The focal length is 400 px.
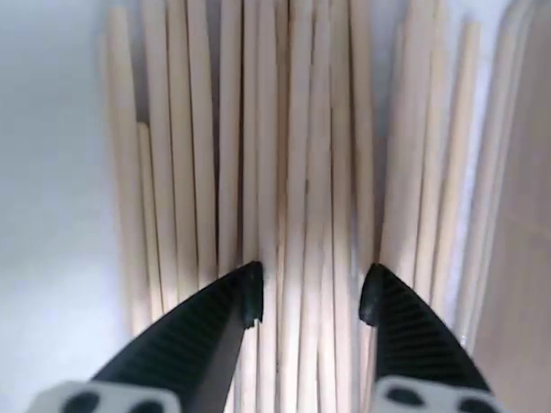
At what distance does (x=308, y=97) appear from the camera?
0.12 m

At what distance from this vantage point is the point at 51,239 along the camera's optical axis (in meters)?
0.12

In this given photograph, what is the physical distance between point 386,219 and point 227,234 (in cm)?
5.1

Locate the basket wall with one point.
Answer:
(525,218)

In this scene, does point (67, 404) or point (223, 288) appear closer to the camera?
point (67, 404)

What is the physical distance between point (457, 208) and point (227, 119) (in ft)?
0.26

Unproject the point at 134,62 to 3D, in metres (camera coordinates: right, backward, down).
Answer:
(-0.040, -0.117, -0.041)

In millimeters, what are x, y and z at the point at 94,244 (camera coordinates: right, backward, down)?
(-55, -125, 12)

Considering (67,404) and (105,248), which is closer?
(67,404)

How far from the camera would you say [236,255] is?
134 mm

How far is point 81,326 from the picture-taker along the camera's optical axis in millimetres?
131

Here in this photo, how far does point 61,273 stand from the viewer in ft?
0.41

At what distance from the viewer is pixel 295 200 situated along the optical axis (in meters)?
0.12

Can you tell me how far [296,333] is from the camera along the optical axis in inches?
5.35

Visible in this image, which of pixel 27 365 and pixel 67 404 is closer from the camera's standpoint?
pixel 67 404

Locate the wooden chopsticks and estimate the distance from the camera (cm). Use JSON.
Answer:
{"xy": [291, 154], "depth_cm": 12.0}

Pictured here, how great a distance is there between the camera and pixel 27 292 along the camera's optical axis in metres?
0.12

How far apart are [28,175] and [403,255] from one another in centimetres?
11.6

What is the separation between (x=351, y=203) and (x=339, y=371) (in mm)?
60
